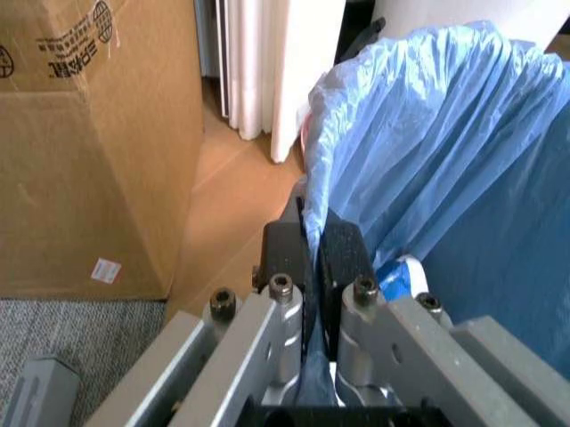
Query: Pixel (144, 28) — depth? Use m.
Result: Approx. 0.321 meters.
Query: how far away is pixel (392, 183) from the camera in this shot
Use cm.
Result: Approx. 21.2 centimeters.
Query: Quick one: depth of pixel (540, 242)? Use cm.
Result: Approx. 20.4 centimeters.
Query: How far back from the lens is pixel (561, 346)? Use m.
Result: Approx. 0.199 meters.
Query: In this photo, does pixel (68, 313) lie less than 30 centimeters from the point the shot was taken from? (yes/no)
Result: No.
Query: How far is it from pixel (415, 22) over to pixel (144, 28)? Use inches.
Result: Approx. 19.1 inches.
